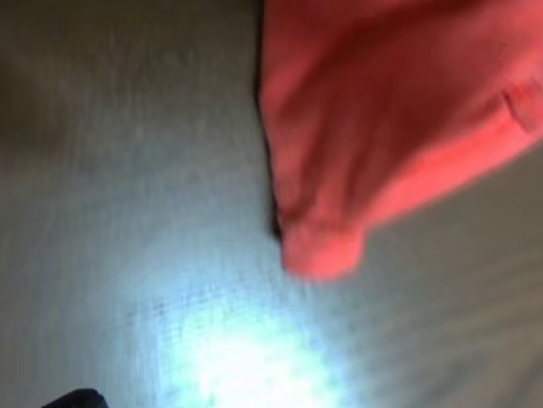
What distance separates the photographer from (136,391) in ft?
0.574

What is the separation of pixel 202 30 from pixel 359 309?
0.323 feet

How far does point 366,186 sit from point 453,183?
5.0cm

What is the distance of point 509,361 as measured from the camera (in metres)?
0.207

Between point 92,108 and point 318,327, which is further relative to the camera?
point 318,327

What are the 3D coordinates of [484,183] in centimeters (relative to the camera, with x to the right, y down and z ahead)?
(7.3, -0.7, 18.5)

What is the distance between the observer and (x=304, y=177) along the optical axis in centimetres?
15.1

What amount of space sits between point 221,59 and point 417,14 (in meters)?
0.054

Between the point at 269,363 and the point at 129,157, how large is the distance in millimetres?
77

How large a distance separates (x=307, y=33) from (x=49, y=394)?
0.123 metres

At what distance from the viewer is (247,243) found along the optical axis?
0.172 meters

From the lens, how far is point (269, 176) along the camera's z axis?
0.169 meters

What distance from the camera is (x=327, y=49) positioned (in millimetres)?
150

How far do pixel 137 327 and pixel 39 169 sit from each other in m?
0.051

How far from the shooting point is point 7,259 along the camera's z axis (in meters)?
0.159

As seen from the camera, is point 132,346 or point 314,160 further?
point 132,346

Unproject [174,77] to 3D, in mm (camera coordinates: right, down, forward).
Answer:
(-25, -33, 157)

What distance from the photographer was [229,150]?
0.165 metres

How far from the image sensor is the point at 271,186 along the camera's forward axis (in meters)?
0.169

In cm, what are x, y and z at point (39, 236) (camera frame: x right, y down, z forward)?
(-5.9, 0.9, 15.9)

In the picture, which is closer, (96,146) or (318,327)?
(96,146)
